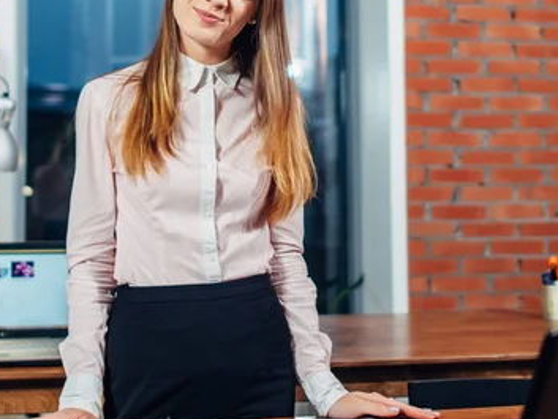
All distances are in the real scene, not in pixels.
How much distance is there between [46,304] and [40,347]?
0.47ft

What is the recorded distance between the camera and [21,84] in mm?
3338

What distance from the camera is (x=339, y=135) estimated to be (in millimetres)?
3850

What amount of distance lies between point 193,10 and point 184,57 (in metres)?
0.10

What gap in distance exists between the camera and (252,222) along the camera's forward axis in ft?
5.25

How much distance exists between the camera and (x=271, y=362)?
157 cm

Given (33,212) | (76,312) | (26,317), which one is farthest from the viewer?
(33,212)

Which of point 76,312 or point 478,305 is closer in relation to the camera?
point 76,312

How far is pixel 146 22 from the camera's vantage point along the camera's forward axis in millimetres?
3684

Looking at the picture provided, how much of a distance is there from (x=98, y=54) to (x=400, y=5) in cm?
125

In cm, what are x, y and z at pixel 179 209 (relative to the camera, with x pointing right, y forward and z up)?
(-17, 153, 0)

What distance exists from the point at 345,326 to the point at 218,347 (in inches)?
51.0

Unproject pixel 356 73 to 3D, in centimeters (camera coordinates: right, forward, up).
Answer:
(33, 373, 57)

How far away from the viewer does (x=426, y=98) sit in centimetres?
359

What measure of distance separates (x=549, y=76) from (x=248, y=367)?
2.61 meters

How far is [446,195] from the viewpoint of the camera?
11.8 feet

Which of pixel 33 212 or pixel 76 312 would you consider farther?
pixel 33 212

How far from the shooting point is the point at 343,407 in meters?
1.43

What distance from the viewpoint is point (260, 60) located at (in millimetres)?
1590

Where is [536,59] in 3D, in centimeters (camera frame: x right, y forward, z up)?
(106, 370, 62)

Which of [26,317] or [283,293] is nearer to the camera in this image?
[283,293]

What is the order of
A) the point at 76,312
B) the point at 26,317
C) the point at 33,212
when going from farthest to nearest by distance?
the point at 33,212 > the point at 26,317 > the point at 76,312

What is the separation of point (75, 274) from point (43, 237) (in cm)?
206
